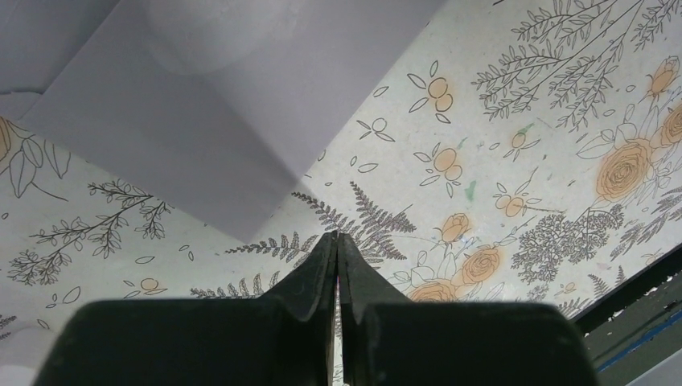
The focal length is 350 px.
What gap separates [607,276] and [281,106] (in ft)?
0.890

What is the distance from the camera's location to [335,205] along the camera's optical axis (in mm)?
170

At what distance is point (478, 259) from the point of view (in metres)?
0.213

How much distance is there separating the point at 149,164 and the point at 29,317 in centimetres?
9.4

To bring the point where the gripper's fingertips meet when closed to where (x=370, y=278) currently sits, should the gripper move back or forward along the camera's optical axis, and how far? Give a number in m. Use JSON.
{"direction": "back", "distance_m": 0.057}

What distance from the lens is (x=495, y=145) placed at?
17.9 cm

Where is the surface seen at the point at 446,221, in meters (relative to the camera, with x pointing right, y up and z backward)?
(0.058, -0.014, -0.194)

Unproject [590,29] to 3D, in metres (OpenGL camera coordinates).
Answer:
(0.119, 0.080, -0.164)

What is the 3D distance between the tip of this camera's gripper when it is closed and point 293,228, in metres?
0.030

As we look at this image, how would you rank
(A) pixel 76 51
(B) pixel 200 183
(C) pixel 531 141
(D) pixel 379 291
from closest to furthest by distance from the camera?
(D) pixel 379 291, (A) pixel 76 51, (B) pixel 200 183, (C) pixel 531 141

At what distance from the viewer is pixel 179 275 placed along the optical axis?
0.165m

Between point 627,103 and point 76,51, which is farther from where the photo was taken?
point 627,103

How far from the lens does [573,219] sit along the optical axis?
0.220 meters

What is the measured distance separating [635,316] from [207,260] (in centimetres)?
35.0

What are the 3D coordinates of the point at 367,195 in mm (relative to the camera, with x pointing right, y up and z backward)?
(13, 1, -172)

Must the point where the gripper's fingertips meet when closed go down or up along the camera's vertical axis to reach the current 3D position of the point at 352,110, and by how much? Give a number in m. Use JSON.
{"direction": "up", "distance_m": 0.056}

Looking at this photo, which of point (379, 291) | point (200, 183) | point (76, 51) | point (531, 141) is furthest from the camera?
point (531, 141)

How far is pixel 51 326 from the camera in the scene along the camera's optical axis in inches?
6.28

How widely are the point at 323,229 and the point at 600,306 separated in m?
0.251

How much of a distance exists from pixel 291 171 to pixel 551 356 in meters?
0.135

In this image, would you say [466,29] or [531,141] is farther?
[531,141]

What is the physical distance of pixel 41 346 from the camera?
0.534 feet

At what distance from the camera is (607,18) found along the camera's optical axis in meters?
0.163

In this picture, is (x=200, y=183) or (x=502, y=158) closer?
(x=200, y=183)

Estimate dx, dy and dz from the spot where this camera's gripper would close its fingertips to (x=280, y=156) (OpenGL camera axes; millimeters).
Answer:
(-25, 36, -3)

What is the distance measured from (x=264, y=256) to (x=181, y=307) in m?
0.143

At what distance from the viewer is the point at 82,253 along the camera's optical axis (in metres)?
0.149
